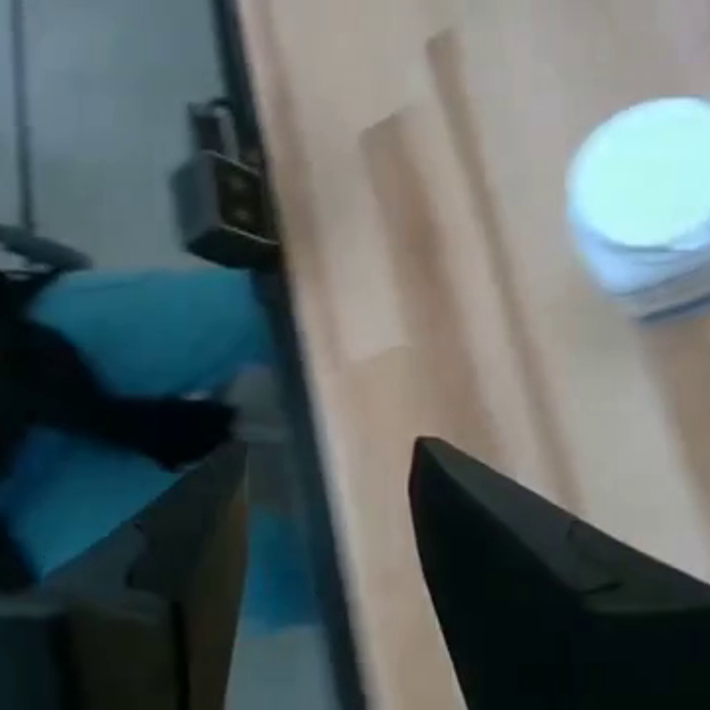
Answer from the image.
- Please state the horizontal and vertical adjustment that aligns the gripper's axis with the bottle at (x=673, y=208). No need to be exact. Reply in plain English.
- It's 9 cm right and 4 cm up.
